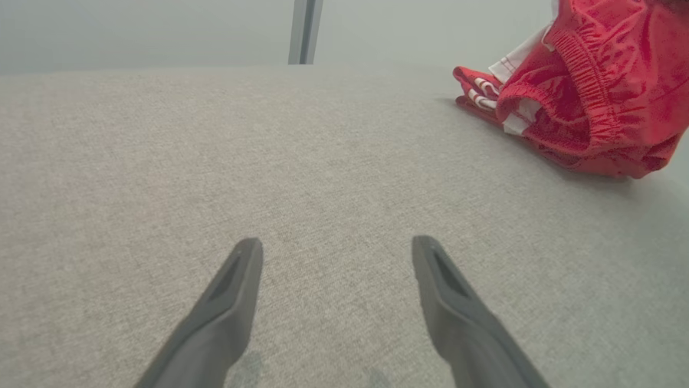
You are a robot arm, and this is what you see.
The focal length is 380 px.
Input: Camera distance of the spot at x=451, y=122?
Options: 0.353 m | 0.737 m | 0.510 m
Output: 0.353 m
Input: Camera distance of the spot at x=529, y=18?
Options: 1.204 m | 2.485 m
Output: 1.204 m
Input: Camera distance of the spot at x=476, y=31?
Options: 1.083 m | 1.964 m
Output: 1.083 m
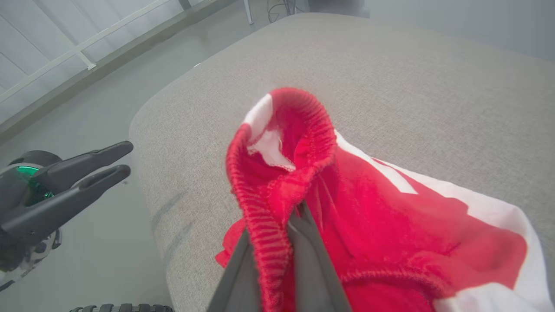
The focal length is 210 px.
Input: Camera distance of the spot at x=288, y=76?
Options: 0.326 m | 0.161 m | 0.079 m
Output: 0.326 m
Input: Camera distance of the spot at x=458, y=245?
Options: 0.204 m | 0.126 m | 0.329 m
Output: 0.126 m
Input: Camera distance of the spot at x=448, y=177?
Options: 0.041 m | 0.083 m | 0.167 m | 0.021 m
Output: 0.167 m
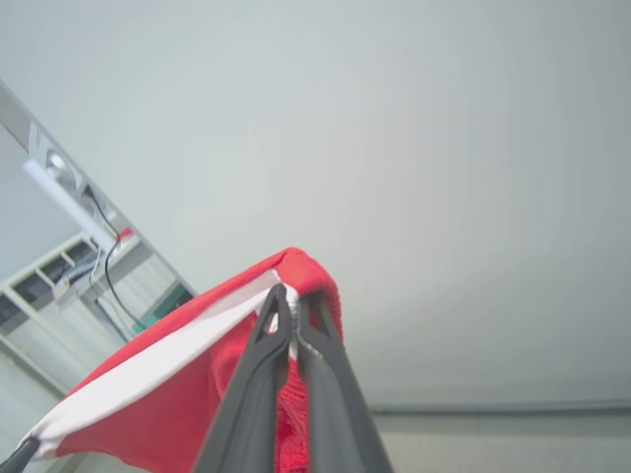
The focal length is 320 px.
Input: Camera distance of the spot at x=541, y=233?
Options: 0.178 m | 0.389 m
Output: 0.389 m
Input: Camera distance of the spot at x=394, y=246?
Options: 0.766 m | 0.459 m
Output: 0.459 m
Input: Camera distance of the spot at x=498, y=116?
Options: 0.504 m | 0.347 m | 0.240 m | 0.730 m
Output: 0.347 m
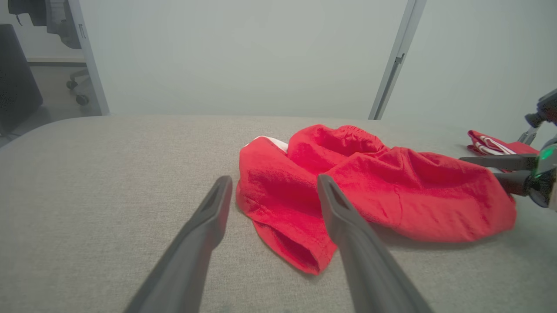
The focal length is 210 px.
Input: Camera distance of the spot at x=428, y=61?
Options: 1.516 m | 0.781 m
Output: 0.781 m
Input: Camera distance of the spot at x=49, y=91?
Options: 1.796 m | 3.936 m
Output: 1.796 m
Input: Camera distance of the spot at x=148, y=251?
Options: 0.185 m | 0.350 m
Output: 0.185 m
